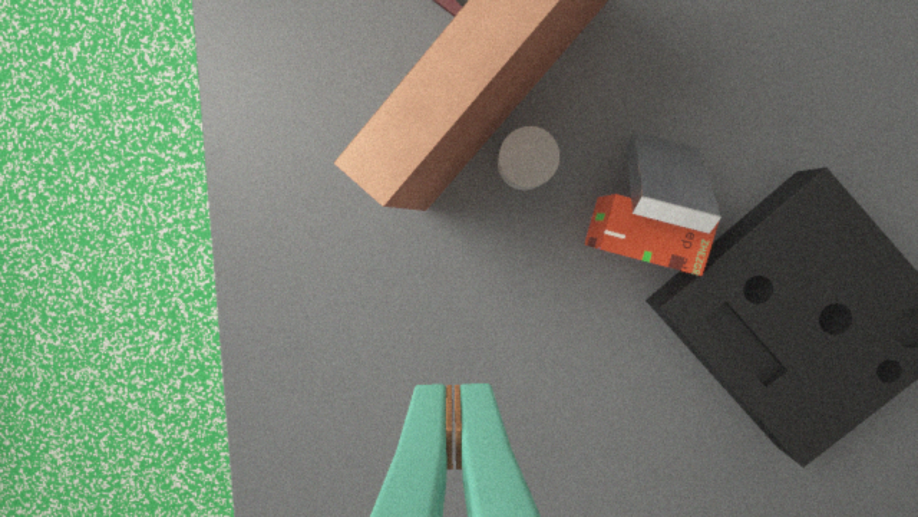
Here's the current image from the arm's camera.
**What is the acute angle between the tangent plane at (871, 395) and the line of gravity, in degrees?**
90

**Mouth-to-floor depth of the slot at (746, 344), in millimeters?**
6

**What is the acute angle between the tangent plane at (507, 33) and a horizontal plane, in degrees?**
0

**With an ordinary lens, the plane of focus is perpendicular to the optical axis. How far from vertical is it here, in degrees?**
84

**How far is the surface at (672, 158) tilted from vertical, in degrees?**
40

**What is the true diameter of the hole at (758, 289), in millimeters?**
18

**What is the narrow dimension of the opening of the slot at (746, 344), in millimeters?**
17

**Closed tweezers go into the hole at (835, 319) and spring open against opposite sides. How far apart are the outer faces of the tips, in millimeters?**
20

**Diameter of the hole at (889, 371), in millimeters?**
15

